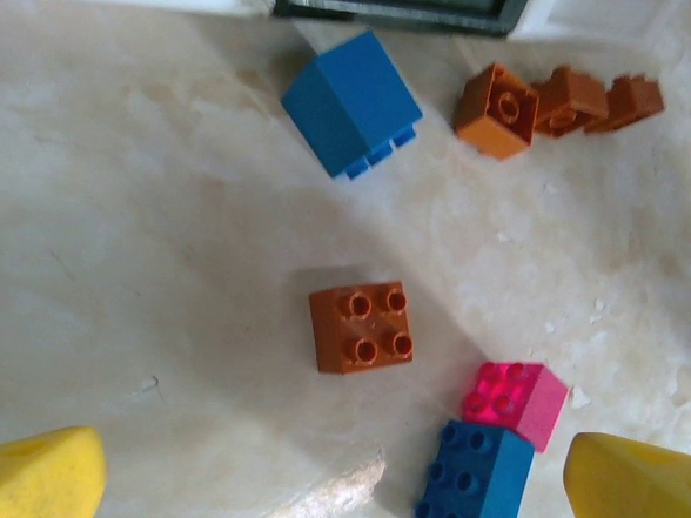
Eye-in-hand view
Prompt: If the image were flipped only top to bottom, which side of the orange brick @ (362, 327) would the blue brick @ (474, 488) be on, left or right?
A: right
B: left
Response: A: right

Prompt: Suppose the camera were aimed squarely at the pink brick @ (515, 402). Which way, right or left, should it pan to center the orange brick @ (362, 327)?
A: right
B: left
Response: B: left

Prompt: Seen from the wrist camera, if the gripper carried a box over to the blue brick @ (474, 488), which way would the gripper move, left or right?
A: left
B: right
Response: B: right

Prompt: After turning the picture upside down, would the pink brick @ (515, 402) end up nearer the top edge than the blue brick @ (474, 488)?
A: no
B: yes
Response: A: no

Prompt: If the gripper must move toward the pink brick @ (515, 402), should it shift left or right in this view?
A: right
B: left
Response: A: right

